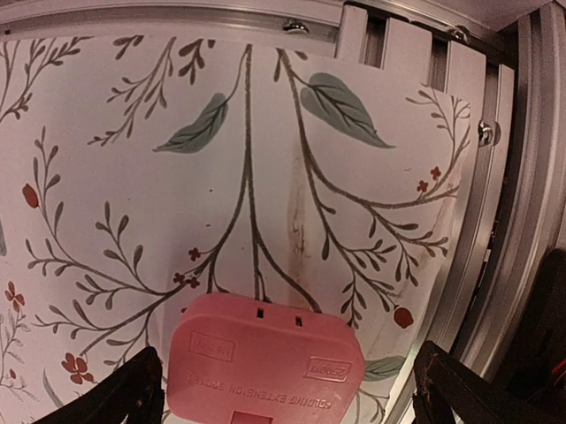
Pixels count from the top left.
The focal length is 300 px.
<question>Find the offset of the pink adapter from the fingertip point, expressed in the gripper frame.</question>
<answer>left by 1.1 cm / up by 0.7 cm / back by 0.4 cm</answer>
